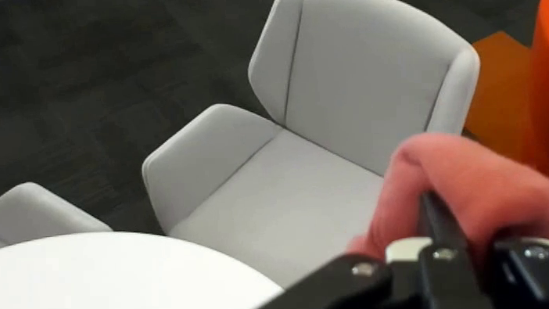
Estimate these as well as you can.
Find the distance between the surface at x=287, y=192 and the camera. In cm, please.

150.0 centimetres from the camera.

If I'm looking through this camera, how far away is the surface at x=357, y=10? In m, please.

Roughly 1.314 metres from the viewpoint.

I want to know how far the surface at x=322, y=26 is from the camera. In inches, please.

Its depth is about 54.2 inches.

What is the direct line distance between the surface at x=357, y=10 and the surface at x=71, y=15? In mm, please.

Just about 2129 millimetres.

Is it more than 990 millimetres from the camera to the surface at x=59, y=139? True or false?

true

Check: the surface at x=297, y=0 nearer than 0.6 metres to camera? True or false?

false

